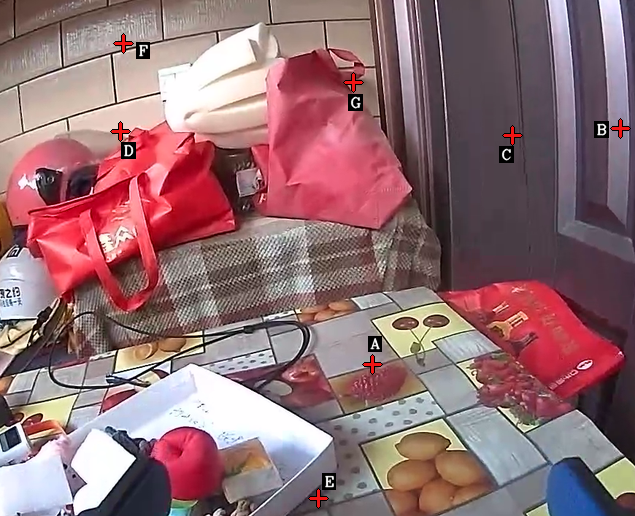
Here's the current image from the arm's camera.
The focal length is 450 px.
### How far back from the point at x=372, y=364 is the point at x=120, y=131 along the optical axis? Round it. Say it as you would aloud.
forty-seven centimetres

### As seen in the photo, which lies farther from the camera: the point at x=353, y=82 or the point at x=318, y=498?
the point at x=353, y=82

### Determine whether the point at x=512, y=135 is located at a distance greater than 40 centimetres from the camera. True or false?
true

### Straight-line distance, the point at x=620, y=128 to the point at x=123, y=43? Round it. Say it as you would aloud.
one hundred eleven centimetres

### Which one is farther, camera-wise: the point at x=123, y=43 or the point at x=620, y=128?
the point at x=123, y=43

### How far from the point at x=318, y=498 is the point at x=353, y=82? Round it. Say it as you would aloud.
ninety-six centimetres

